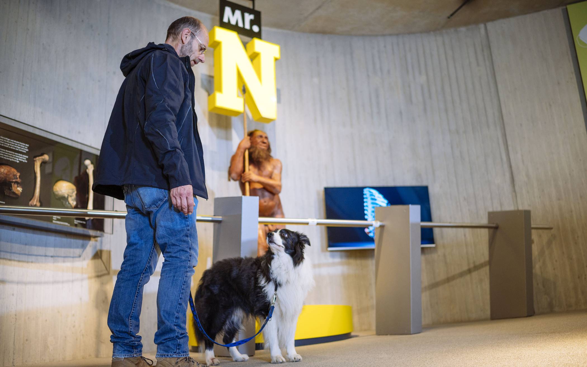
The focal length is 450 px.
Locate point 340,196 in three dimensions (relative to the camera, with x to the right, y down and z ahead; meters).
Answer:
(0.57, 0.16, 5.45)

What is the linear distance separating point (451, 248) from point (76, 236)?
4.20 metres

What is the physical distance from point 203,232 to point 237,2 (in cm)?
269

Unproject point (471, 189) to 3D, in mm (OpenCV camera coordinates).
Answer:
(2251, 78, 5715)

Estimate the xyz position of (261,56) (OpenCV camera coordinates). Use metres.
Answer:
(-0.35, -1.41, 5.01)

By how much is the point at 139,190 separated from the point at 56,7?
117 inches

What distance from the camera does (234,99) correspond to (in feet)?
15.4

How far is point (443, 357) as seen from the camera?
2.05 meters

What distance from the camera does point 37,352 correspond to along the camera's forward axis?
3156mm

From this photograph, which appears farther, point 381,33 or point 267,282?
point 381,33

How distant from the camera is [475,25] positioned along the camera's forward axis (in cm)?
600

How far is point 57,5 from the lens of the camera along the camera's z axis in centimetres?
388

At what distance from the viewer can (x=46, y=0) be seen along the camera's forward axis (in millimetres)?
3762

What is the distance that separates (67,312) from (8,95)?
65.6 inches

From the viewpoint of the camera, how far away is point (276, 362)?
2.36m

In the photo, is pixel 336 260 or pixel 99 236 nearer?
pixel 99 236

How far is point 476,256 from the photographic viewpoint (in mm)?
5578

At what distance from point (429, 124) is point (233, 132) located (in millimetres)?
2580

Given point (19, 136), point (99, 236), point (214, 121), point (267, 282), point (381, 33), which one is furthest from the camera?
point (381, 33)

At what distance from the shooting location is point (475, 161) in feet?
18.9

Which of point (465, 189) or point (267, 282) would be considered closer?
point (267, 282)

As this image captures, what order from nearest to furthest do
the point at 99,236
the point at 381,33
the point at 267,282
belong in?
the point at 267,282, the point at 99,236, the point at 381,33

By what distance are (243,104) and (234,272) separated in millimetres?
2600
